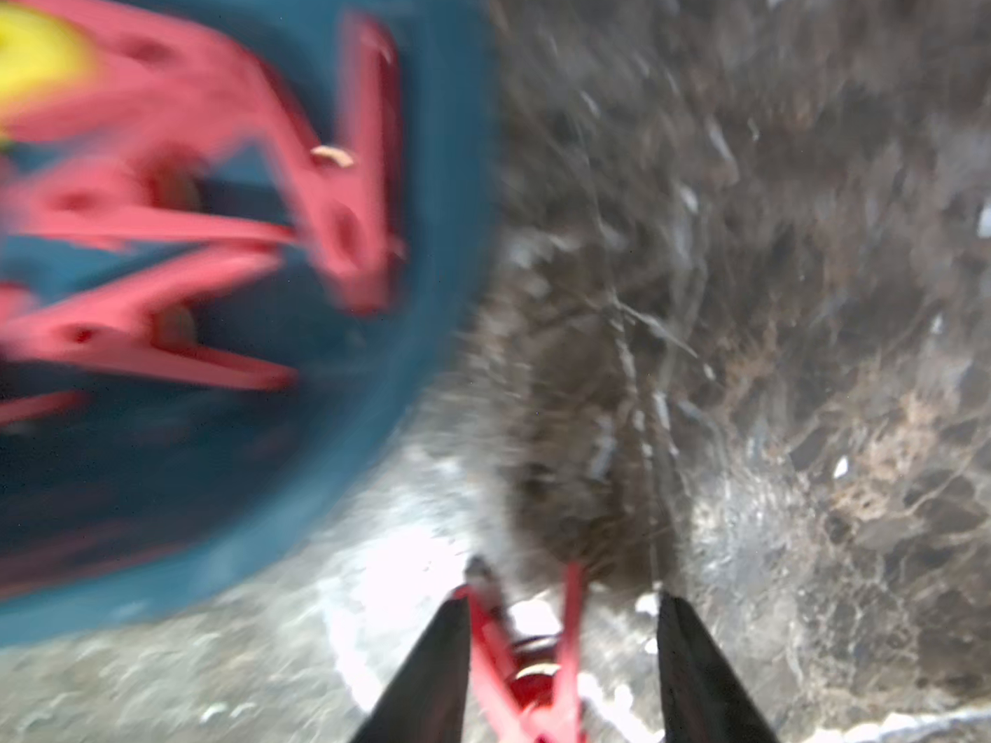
Question: I want to know how far the red clothespin near [536, 668] is from the camera.
Answer: 4.7 inches.

Question: In gripper terms, how much left/right and up/down until the tool tip points at the red clothespin near [536, 668]?
Answer: Just 0.3 inches to the left and 1.4 inches down.

